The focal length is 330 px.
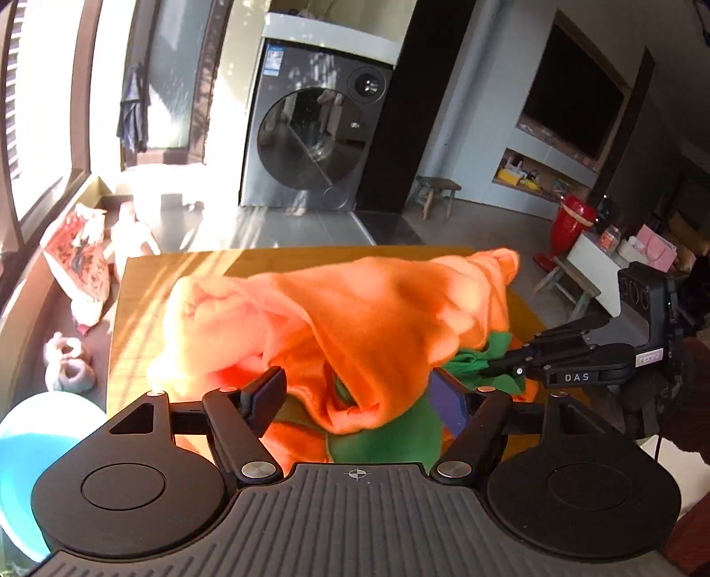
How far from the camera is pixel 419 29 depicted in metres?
1.286

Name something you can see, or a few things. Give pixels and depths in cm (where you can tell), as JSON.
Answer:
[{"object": "desk", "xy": [146, 283], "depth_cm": 35.6}, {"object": "garment", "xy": [355, 311]}]

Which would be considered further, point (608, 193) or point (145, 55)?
point (608, 193)

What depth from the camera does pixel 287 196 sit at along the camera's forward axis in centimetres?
171.5

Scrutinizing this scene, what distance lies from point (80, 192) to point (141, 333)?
4.686 feet

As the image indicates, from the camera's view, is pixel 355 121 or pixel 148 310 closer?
pixel 148 310

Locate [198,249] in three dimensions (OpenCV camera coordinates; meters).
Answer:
(-0.701, -0.171, 1.335)

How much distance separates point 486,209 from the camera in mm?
2558

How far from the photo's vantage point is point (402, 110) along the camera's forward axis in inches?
61.94

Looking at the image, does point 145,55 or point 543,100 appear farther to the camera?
point 543,100

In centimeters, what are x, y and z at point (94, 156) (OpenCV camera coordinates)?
(-138.2, -68.9, 122.3)

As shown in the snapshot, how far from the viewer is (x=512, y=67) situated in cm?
178.2

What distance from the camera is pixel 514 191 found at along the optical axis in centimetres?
252.1

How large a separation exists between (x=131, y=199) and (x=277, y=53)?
1071 millimetres

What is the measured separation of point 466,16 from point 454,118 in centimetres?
74.5

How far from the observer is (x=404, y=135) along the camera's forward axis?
167.8 centimetres

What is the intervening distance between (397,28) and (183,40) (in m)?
1.109

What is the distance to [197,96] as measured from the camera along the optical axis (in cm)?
128.0
